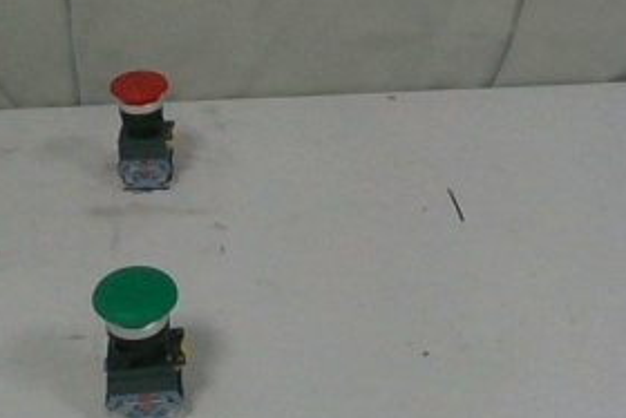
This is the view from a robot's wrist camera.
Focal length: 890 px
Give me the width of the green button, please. Best guess: 3.8 cm.
